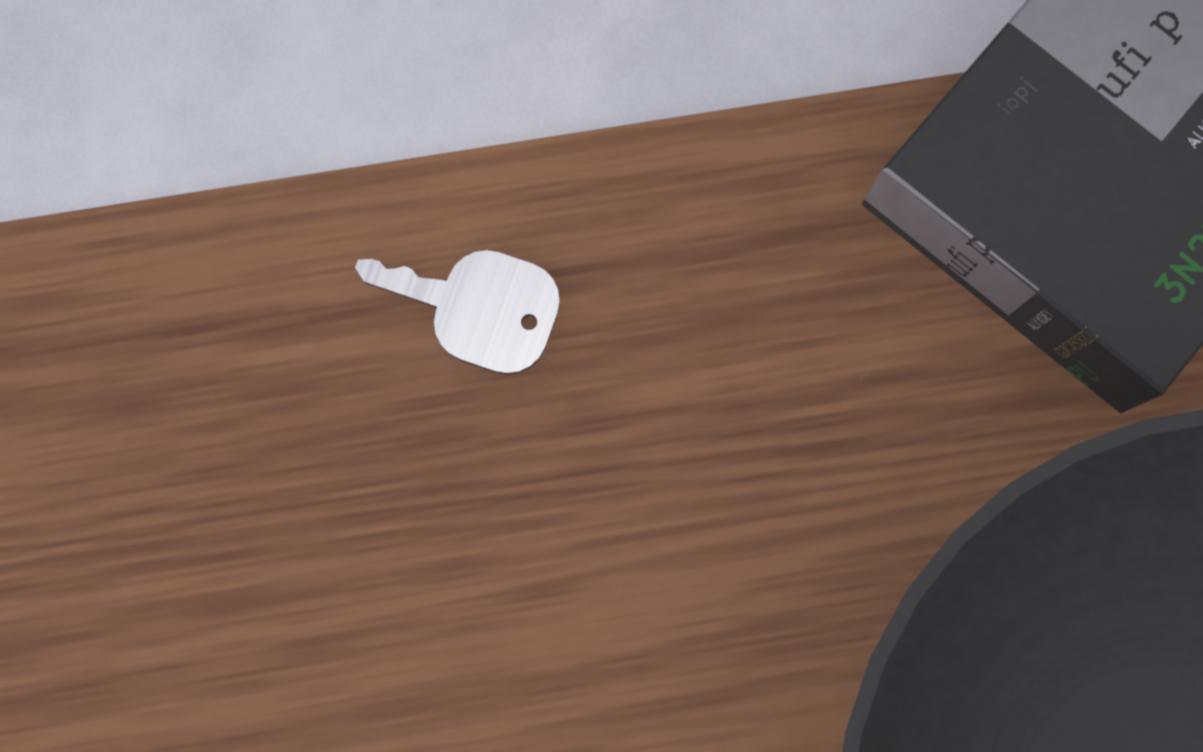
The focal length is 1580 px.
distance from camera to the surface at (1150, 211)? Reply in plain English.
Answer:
The estimated depth of the surface at (1150, 211) from the camera is 13.5 in.
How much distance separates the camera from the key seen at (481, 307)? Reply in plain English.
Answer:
Relative to the camera, the key seen at (481, 307) sits at a depth of 14.4 in.
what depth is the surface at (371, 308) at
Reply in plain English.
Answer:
The scene depth at the surface at (371, 308) is 14.5 in.
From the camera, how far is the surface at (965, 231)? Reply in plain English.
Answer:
The photo places the surface at (965, 231) at a depth of 13.5 in.
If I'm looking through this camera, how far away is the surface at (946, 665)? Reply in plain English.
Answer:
The photo places the surface at (946, 665) at a depth of 13.2 in.
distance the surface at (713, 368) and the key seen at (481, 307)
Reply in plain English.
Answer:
Taking depth into account, the surface at (713, 368) and the key seen at (481, 307) are 2.2 in apart.
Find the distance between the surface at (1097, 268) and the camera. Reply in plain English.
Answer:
The surface at (1097, 268) has a depth from the camera of 13.4 in.
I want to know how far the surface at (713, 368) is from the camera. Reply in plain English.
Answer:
The range from the camera to the surface at (713, 368) is 14.5 in.
